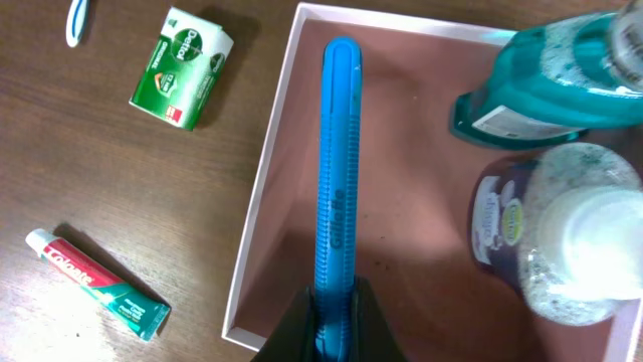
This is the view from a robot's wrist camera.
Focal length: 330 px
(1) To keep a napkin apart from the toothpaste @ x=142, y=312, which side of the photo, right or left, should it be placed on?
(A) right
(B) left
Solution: (A)
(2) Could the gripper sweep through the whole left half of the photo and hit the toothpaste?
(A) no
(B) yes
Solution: (B)
